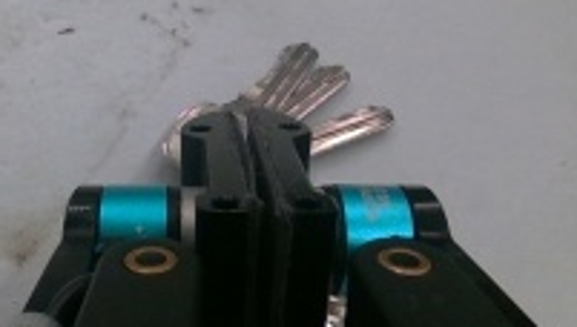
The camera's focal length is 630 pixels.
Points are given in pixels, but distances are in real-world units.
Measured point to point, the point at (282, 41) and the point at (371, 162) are 3.7 cm apart.
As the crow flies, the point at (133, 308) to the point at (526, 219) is 10.9 cm.
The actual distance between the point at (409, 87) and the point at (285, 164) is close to 7.7 cm.
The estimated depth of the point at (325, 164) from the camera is 13.5 cm.
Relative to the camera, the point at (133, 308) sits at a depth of 6.4 cm.
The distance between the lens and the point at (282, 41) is 15.4 cm.
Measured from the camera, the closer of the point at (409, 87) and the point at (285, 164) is the point at (285, 164).
